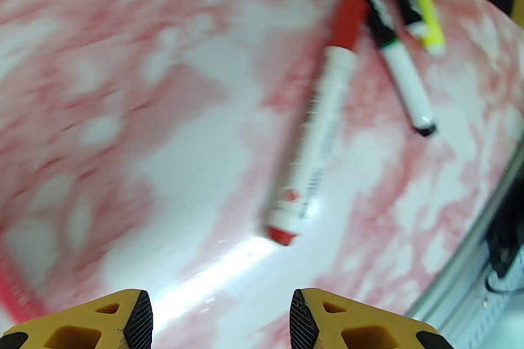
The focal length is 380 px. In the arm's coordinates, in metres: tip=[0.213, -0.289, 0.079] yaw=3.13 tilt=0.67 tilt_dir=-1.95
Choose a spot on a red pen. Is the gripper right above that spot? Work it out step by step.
Red pen: at (318, 129)
Spot straight below the gripper: (153, 245)
Gap right in the picture ≈ 0.077 m
Gap up in the picture ≈ 0.054 m
Picture right, in the arm's axes = (cos(yaw), sin(yaw)) = (cos(3.13), sin(3.13)) = (-1.000, 0.012)
Picture up, in the arm's axes = (-sin(yaw), cos(yaw)) = (-0.012, -1.000)
Move = gap right × picture right + gap up × picture up = 0.077 × (-1.000, 0.012) + 0.054 × (-0.012, -1.000) = (-0.078, -0.053) m
New position = tip + move = (0.213, -0.289) + (-0.078, -0.053) = (0.135, -0.342) m
Distance to move = √((-0.078)² + (-0.053)²) = 0.094 m
Lined up (within 0.02 m)? 0.094 ≥ 0.02, so no
